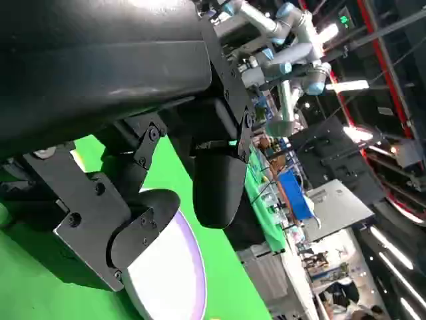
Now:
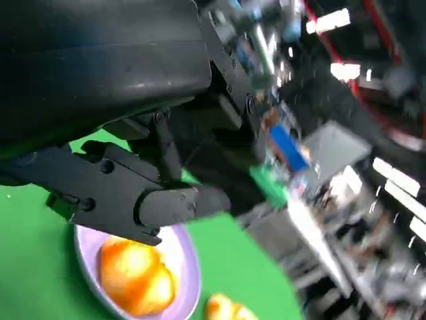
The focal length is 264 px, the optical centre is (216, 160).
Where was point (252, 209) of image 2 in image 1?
[249, 248]
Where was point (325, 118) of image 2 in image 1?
[332, 175]
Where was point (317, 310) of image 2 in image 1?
out of view
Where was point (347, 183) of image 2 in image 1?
[342, 244]
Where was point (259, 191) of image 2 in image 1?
[260, 231]
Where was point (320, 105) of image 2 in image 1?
[329, 161]
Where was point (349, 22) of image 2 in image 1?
[368, 87]
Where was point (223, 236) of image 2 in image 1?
[225, 265]
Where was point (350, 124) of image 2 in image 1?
[355, 184]
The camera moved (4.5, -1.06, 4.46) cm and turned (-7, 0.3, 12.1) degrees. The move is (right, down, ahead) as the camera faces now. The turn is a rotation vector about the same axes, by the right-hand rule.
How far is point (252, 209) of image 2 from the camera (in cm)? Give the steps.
In image 1: (249, 248)
Lens distortion: small
Without the rotation = (249, 248) rotated by (7, -0.3, -12.1) degrees = (260, 205)
Parallax in x = 260 - 252 = 8 px, too small to triangulate
Estimated depth: about 117.2 cm
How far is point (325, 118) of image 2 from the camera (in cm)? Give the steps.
In image 1: (332, 175)
Lens distortion: small
Without the rotation = (332, 175) rotated by (7, -0.3, -12.1) degrees = (328, 118)
Parallax in x = 328 - 325 = 3 px, too small to triangulate
Estimated depth: about 237.8 cm
